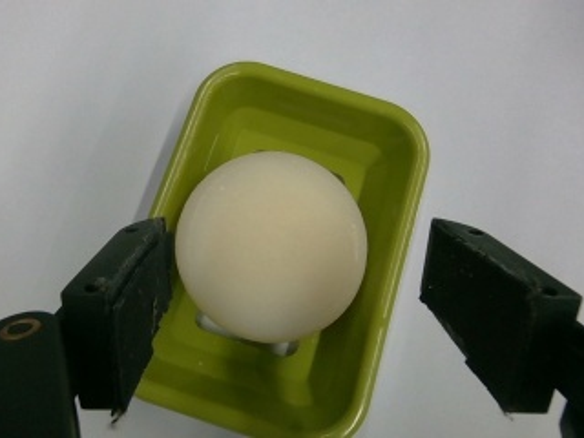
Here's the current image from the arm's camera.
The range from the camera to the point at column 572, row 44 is 21.4 centimeters.
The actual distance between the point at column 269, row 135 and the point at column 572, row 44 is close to 16.7 centimeters.
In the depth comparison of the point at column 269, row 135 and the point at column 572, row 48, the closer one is the point at column 269, row 135.
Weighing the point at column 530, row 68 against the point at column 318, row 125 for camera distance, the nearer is the point at column 318, row 125.
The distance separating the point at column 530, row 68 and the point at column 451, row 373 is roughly 15.5 centimeters.
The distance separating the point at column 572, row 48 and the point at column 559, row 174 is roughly 7.1 centimeters.
